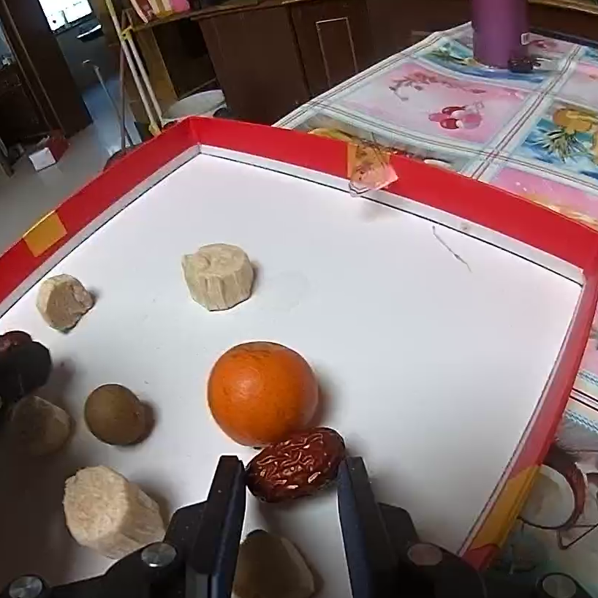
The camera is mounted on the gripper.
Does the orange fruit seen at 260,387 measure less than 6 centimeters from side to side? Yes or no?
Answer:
Yes
